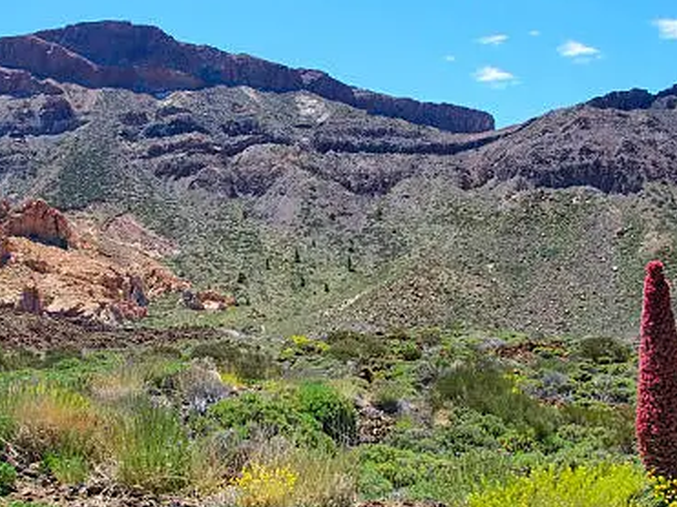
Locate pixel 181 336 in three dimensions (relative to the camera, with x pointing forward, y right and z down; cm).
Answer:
(3585, -689, 364)

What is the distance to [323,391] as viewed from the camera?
13363mm

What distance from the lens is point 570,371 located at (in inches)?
947

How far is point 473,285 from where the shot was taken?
2077 inches

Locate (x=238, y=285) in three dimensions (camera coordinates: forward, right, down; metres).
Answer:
(58.89, -7.22, 2.30)

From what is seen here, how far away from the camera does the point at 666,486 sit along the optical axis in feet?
17.2

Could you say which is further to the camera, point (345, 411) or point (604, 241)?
point (604, 241)

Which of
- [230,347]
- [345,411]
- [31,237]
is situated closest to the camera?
[345,411]

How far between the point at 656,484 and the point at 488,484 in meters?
1.52

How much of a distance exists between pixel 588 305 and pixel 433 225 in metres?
20.3

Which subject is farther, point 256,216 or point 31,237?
point 256,216

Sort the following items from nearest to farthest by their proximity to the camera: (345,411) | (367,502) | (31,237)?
(367,502) → (345,411) → (31,237)

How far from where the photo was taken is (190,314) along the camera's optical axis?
49491 millimetres

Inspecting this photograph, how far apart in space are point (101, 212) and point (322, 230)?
64.5ft

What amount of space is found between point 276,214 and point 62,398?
66493 mm

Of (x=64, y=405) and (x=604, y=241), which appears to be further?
(x=604, y=241)

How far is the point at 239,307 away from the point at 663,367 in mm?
48271

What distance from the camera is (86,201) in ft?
244

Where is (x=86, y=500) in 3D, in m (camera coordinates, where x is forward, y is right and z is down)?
(7.01, -2.17, 2.13)

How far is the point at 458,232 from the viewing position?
209ft

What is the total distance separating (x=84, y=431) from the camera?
329 inches

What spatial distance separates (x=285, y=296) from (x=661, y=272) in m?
50.9

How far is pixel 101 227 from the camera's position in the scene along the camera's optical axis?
67718 mm
